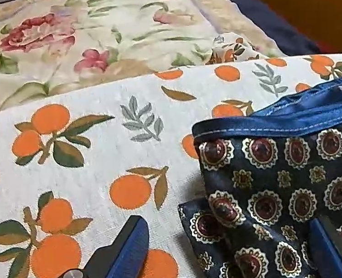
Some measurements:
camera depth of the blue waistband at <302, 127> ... 11 centimetres
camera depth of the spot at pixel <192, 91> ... 19 centimetres
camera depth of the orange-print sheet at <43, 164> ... 14 centimetres
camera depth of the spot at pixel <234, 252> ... 10 centimetres
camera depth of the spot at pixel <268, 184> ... 10 centimetres
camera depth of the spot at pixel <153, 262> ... 12 centimetres
